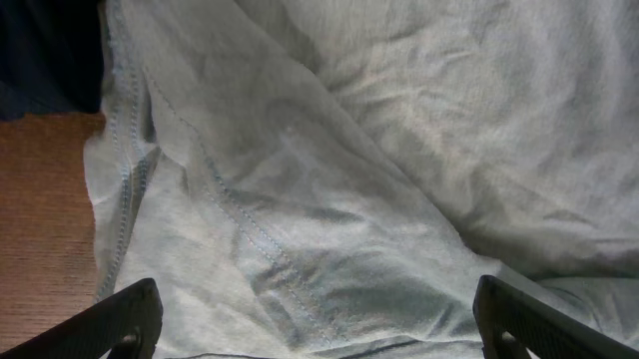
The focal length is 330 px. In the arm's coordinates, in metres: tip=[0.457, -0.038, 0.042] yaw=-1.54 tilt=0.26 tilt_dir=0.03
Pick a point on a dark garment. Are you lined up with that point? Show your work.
Dark garment: at (52, 66)
Going straight down, the gripper lands at: (318, 249)
Offset right in the image ≈ -0.085 m
Offset up in the image ≈ 0.067 m
Image right, in the arm's axes = (cos(yaw), sin(yaw)) = (cos(-1.54), sin(-1.54)) = (0.031, -1.000)
Image up, in the arm's axes = (-sin(yaw), cos(yaw)) = (1.000, 0.031)
Move = offset right × image right + offset up × image up = -0.085 × (0.031, -1.000) + 0.067 × (1.000, 0.031) = (0.064, 0.087) m
Goal = tip + move = (0.457, -0.038) + (0.064, 0.087) = (0.521, 0.049) m
Distance to move = √(0.064² + 0.087²) = 0.108 m
Lined up (within 0.02 m)? 0.108 ≥ 0.02, so no
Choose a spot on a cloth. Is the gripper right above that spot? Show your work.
Cloth: at (357, 153)
Going straight down, the gripper lands at: (318, 249)
Offset right in the image ≈ 0.014 m
Offset up in the image ≈ 0.039 m
Image right, in the arm's axes = (cos(yaw), sin(yaw)) = (cos(-1.54), sin(-1.54)) = (0.031, -1.000)
Image up, in the arm's axes = (-sin(yaw), cos(yaw)) = (1.000, 0.031)
Move = offset right × image right + offset up × image up = 0.014 × (0.031, -1.000) + 0.039 × (1.000, 0.031) = (0.039, -0.013) m
Goal = tip + move = (0.457, -0.038) + (0.039, -0.013) = (0.496, -0.051) m
Distance to move = √(0.039² + (-0.013)²) = 0.041 m
Lined up (within 0.02 m)? 0.041 ≥ 0.02, so no
